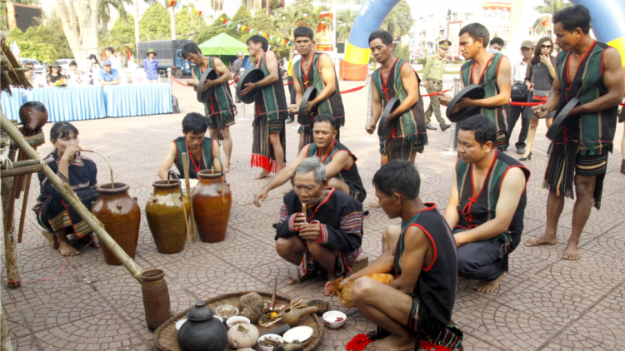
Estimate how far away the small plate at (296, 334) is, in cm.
250.2
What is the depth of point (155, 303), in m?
2.654
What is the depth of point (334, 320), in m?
2.732
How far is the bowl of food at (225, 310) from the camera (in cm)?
273.4
